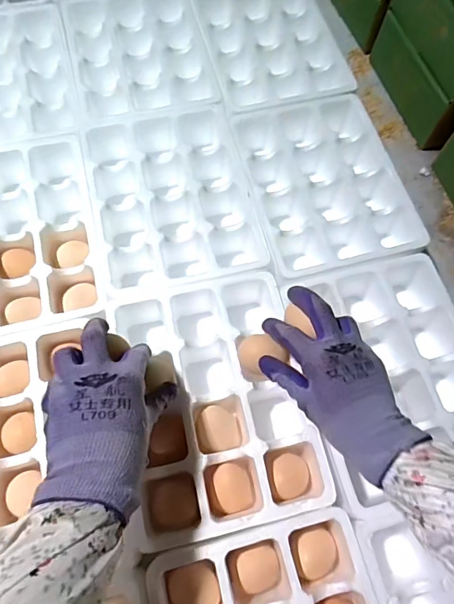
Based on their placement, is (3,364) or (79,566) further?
(3,364)

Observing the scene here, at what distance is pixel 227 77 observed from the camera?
610mm

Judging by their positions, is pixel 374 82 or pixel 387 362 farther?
pixel 374 82

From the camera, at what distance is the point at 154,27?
25.05 inches

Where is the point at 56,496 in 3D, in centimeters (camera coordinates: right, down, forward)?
(-11.3, 12.9, 29.5)

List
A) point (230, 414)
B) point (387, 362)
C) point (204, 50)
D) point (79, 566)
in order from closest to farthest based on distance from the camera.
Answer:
point (79, 566), point (230, 414), point (387, 362), point (204, 50)

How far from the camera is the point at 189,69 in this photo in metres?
0.610

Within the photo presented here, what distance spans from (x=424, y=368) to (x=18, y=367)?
0.434 m

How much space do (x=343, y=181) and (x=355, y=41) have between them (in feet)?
1.128

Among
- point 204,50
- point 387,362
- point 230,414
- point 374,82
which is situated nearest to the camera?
point 230,414

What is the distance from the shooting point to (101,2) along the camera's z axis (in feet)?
2.115

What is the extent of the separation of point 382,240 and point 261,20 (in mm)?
384

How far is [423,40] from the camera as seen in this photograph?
1.931 feet

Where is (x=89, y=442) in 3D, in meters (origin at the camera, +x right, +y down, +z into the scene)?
(-0.098, 0.100, 0.317)

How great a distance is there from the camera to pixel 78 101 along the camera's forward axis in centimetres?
58.2

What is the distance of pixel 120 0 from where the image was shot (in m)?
0.652

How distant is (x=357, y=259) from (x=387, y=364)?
13.4cm

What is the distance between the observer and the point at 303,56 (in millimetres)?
633

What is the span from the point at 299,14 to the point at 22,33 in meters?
0.405

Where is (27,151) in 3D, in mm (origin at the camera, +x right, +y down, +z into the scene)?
(-245, -185, 545)

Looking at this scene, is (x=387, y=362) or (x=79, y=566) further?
(x=387, y=362)

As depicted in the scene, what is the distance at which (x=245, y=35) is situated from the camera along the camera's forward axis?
25.63 inches

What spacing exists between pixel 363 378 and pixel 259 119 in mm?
390
